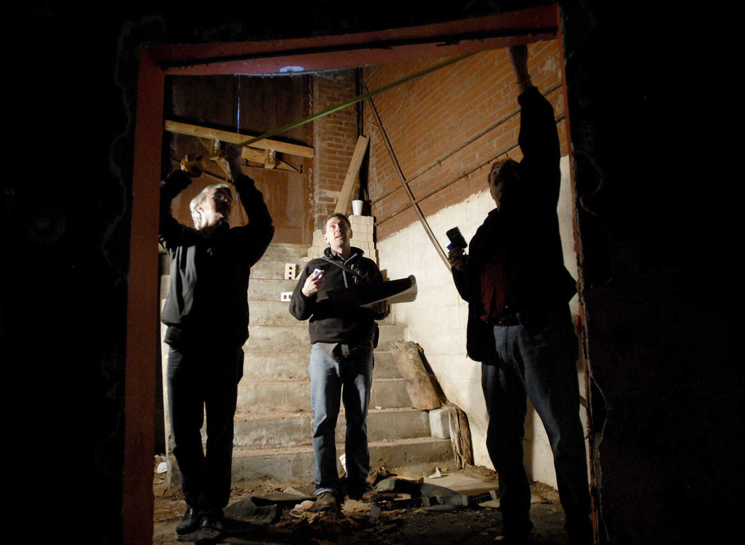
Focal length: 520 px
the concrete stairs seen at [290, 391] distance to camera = 3.36 m
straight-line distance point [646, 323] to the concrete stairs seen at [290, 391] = 2.34 m
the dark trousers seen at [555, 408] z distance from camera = 1.97 m
